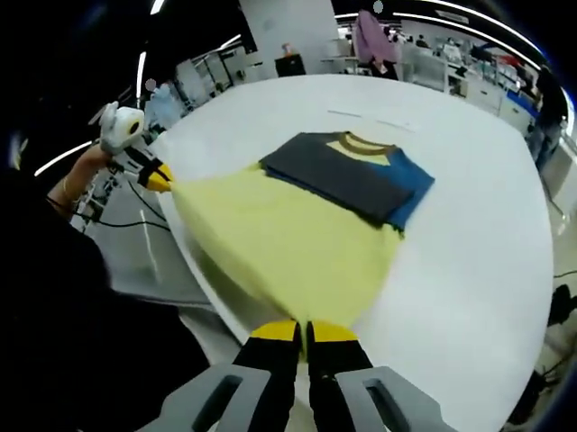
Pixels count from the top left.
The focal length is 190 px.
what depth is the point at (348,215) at 0.266 m.
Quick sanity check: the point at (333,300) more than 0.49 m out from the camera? No.
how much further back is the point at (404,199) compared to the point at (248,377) 0.209 m.
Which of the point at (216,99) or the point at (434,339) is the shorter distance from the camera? The point at (434,339).
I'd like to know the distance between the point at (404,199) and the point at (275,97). 0.828 m.
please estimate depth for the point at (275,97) 0.757 m.
